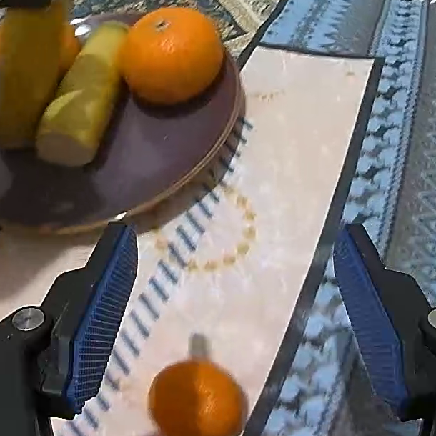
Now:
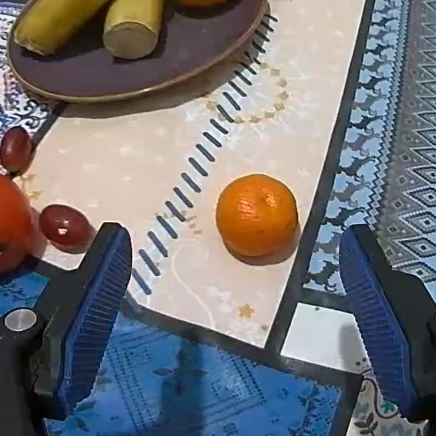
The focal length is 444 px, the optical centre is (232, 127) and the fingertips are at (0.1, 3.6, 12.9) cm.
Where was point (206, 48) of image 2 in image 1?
[163, 161]
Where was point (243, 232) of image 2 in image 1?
[176, 427]
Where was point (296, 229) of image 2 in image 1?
[238, 423]
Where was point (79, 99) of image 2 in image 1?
[9, 227]
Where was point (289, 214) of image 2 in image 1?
[230, 408]
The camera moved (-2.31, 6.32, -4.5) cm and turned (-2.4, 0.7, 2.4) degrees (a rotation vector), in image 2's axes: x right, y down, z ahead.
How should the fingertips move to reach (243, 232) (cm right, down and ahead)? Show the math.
In image 1: (176, 427)
Lens distortion: too large to triangulate
Depth by eye ~ 18.6 cm
Right of the camera = (x - centre x) * depth / focal length = (243 - 232) * 18.6 / 444 = 0.5 cm
Down from the camera = (y - centre y) * depth / focal length = (232 - 127) * 18.6 / 444 = 4.4 cm
From the fingertips = (right, down, depth) - fingertips = (0.5, 4.4, 18.6) - (0.1, 3.6, 12.9) = (0.4, 0.8, 5.7) cm
Would closing now pinch that exact spot? no
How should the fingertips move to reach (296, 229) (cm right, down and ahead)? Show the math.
In image 1: (238, 423)
Lens distortion: too large to triangulate
Depth by eye ~ 19.3 cm
Right of the camera ~ 2.9 cm
Down from the camera ~ 4.6 cm
From the fingertips = (right, down, depth) - fingertips = (2.9, 4.6, 19.3) - (0.1, 3.6, 12.9) = (2.8, 1.0, 6.4) cm
Would closing now pinch that exact spot? no
